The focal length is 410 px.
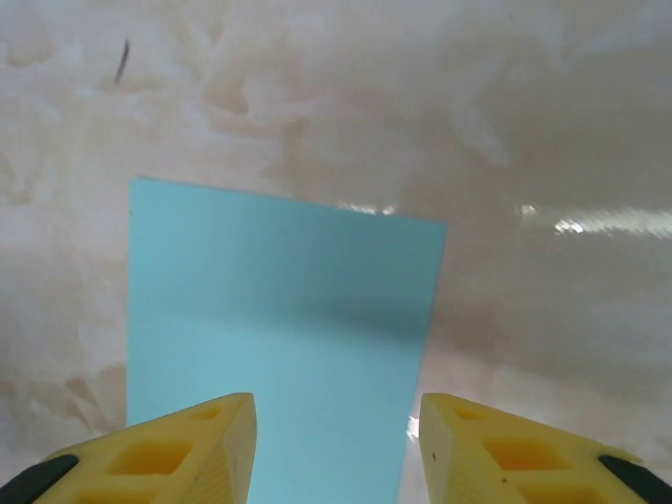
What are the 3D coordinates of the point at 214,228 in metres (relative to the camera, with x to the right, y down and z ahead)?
(-0.036, -0.008, 0.123)

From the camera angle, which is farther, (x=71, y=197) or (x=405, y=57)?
(x=71, y=197)

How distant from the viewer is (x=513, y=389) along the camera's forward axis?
0.354 ft

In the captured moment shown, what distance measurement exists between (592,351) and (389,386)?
0.173 feet

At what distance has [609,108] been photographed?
0.092 metres

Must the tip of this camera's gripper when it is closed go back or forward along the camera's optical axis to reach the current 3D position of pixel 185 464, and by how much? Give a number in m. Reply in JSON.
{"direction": "back", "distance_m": 0.032}

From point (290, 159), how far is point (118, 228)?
0.063 meters

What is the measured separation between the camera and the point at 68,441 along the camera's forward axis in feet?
0.505

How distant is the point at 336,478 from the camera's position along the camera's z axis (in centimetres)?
12.6

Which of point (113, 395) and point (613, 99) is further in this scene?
point (113, 395)

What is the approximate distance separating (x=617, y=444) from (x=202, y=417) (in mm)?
102

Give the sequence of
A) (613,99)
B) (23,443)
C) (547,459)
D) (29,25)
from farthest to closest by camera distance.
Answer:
(23,443) > (29,25) > (613,99) > (547,459)

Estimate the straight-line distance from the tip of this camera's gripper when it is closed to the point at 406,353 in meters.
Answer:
0.029

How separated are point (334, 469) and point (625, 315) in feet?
0.299

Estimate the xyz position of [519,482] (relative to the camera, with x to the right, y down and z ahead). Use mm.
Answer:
(26, 32, 57)

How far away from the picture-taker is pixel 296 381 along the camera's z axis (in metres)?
0.124

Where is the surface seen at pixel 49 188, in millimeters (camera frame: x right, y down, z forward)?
(-96, -23, 136)

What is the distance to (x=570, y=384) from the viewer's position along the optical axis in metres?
0.104

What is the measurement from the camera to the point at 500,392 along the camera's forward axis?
10.9cm

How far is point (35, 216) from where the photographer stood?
0.140m

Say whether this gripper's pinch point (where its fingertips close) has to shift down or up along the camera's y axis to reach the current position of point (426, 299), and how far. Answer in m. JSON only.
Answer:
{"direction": "up", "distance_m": 0.024}

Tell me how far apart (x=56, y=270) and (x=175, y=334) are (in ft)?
0.165

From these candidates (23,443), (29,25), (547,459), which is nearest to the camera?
(547,459)

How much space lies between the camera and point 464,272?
0.107 metres

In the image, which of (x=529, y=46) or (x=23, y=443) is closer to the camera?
(x=529, y=46)

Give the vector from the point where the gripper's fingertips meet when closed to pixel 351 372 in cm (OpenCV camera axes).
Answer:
(0.4, -0.2, 2.6)
